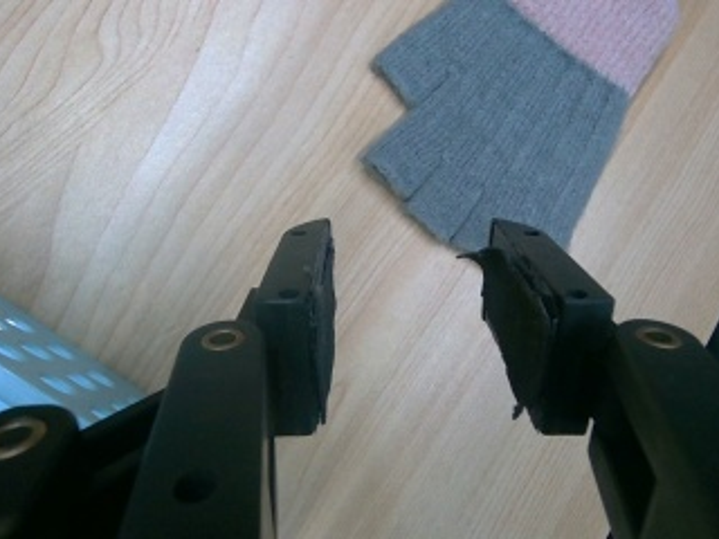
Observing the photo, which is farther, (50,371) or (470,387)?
(470,387)

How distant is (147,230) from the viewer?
18.6 centimetres

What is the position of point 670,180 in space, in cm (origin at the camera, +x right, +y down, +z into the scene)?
(14.5, -4.1, 22.1)

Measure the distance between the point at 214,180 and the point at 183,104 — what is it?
3.3cm

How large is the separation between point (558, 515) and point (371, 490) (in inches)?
3.06

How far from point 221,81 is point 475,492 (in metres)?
0.192

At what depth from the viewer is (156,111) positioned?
7.57 inches

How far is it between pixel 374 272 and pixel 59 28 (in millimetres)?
154

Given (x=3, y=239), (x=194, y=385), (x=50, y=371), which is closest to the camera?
(x=194, y=385)

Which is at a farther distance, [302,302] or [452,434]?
[452,434]

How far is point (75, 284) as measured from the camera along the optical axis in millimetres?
180

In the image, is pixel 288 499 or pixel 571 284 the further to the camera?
pixel 288 499

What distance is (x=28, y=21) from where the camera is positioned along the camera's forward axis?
19.0cm

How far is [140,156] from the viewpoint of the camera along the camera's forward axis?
0.189 meters

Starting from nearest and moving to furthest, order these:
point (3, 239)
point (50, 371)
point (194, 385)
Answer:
point (194, 385), point (50, 371), point (3, 239)

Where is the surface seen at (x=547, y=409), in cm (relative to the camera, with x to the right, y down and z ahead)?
(3.2, 2.4, 8.1)

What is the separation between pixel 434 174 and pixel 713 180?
140 mm

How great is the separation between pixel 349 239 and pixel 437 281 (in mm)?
40

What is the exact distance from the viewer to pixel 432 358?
19.4 cm

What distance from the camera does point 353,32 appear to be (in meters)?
0.208

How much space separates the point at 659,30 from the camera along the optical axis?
22.5cm

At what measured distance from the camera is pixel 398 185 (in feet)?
0.646

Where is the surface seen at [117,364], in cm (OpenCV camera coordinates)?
(-8.7, 3.4, 17.8)
